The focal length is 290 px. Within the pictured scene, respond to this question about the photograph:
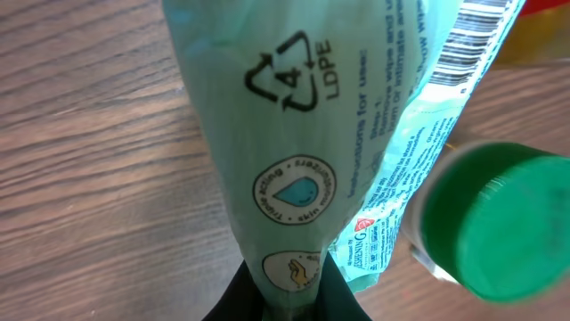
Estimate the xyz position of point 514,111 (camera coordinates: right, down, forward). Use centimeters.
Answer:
(15.6, -3.4, 19.6)

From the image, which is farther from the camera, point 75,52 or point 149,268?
point 149,268

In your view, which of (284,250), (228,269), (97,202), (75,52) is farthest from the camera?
(228,269)

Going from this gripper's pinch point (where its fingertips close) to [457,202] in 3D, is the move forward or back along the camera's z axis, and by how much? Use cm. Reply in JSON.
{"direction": "forward", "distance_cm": 1.8}

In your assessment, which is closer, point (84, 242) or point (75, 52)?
point (75, 52)

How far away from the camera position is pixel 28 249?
0.526 ft

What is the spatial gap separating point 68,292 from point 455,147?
0.23 metres

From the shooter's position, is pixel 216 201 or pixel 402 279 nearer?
pixel 216 201

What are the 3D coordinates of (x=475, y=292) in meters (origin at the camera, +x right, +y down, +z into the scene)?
(0.078, 0.054, 0.118)

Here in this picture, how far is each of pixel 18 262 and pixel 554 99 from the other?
0.35m

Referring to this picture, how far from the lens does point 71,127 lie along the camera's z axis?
0.15 meters

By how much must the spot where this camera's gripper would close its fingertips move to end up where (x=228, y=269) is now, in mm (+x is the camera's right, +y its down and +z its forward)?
(-37, 37, 93)

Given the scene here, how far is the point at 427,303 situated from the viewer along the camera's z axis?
9.14 inches

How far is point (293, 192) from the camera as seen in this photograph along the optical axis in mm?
57

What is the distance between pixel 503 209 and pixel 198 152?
0.476 ft

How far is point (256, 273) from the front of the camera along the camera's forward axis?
6.6cm

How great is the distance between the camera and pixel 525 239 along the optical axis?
115 mm

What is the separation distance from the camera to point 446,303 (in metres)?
0.24

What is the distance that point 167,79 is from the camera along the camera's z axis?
0.493 ft

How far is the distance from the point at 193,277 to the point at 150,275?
26mm

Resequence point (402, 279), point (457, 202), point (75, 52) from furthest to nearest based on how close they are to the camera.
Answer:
point (402, 279), point (75, 52), point (457, 202)

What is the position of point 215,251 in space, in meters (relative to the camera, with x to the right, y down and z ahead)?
(-0.045, 0.057, 0.183)

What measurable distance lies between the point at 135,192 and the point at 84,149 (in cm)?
3.4

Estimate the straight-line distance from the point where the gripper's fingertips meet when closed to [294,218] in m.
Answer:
0.04

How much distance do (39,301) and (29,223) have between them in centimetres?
5.2

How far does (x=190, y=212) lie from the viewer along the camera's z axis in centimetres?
17.3

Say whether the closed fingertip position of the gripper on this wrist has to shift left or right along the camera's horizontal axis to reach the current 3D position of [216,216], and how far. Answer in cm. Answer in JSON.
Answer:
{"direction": "left", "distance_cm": 4.1}
